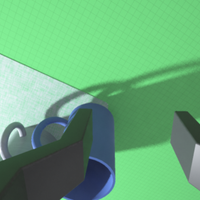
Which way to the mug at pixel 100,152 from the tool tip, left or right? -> left
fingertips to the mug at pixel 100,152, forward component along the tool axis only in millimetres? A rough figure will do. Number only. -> 84
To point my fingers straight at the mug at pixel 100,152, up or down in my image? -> down
